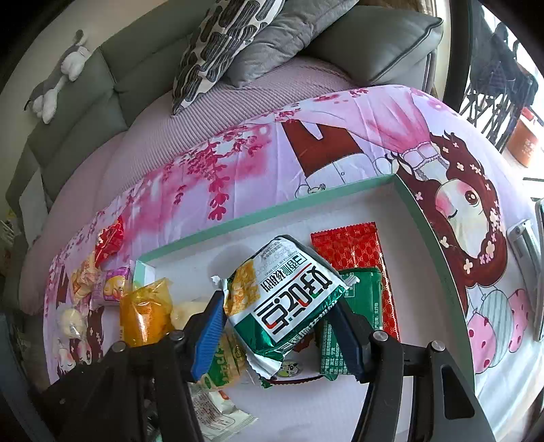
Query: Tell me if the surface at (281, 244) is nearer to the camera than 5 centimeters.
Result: No
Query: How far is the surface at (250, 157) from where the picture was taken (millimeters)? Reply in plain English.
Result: Along the camera's viewing axis, the surface at (250, 157) is 261 millimeters out.
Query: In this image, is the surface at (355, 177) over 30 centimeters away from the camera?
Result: No
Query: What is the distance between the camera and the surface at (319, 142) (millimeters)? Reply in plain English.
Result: The surface at (319, 142) sits 244 millimeters from the camera.
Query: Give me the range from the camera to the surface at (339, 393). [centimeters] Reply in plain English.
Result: From the lens, the surface at (339, 393) is about 12.9 centimeters away.
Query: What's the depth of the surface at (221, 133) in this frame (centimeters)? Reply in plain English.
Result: In this image, the depth of the surface at (221, 133) is roughly 31.4 centimeters.
